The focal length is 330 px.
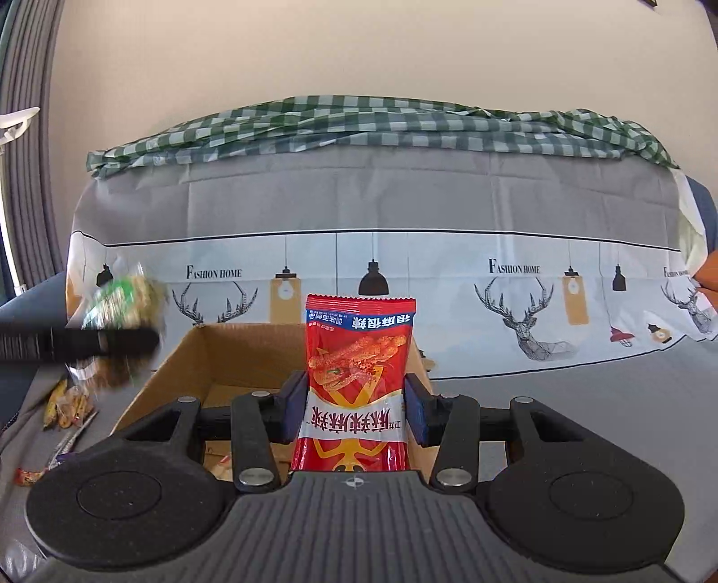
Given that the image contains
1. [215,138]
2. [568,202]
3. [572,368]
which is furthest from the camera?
[568,202]

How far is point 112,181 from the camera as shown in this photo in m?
0.581

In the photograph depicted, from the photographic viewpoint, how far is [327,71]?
69.1cm

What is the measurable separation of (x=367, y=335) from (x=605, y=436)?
0.419 meters

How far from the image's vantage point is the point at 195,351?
0.399 m

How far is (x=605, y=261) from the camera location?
2.084 feet

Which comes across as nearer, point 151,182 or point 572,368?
point 572,368

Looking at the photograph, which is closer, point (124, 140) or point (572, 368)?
point (572, 368)

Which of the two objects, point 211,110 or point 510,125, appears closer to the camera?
point 510,125

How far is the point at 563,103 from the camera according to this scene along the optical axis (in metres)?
0.688

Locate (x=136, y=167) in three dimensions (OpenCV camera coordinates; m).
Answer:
(-0.487, -0.299, 0.592)

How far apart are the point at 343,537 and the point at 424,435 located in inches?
2.22

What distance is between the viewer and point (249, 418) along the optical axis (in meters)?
0.081

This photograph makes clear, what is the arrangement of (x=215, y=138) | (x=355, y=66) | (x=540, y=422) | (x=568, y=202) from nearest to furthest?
(x=540, y=422)
(x=215, y=138)
(x=568, y=202)
(x=355, y=66)

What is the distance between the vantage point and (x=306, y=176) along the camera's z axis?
0.618 meters

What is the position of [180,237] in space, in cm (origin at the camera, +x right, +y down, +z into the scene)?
(-36.5, -13.4, 63.0)

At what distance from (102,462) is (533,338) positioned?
676mm

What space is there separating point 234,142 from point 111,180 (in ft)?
1.032

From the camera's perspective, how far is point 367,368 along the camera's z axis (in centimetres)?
14.4

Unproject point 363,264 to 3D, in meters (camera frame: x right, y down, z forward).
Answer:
(0.016, -0.068, 0.630)

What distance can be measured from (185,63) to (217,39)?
11.0cm

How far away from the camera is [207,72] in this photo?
67.4 cm

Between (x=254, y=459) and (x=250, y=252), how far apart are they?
61.0 centimetres
